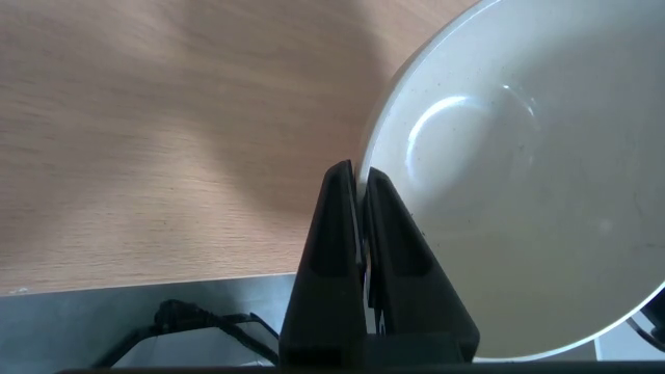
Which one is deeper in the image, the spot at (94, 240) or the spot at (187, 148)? the spot at (187, 148)
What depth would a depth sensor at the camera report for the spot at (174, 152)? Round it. 12 centimeters
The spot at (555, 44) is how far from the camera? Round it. 15 centimeters
